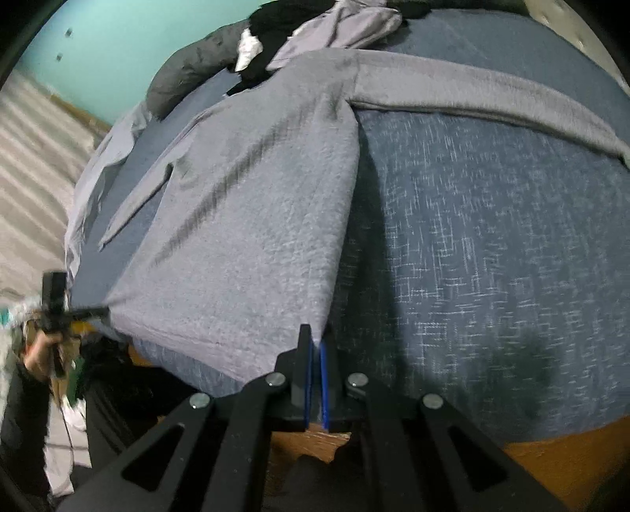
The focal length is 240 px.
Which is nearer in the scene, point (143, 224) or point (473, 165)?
point (473, 165)

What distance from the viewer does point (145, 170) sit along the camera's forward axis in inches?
25.24

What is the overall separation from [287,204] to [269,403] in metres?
0.224

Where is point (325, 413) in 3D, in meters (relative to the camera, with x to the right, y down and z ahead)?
(0.004, 0.046, 0.069)

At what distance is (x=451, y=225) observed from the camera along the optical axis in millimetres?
189

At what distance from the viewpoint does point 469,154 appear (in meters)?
0.206

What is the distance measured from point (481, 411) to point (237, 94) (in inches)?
29.16

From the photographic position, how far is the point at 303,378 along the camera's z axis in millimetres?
81

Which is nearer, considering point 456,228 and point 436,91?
point 456,228

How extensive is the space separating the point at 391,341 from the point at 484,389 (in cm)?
8.7

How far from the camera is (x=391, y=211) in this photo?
0.228 meters

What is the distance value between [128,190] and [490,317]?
3.343 ft

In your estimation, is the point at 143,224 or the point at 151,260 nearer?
the point at 151,260

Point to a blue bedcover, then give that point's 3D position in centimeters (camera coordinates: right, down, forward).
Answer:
(491, 236), at (15.4, -3.0, 16.8)

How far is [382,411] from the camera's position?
0.062 m

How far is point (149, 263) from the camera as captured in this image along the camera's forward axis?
38.4 cm

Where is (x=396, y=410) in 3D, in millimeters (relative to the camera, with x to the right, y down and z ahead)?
(25, 42, 62)

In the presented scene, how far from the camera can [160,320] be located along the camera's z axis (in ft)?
0.903
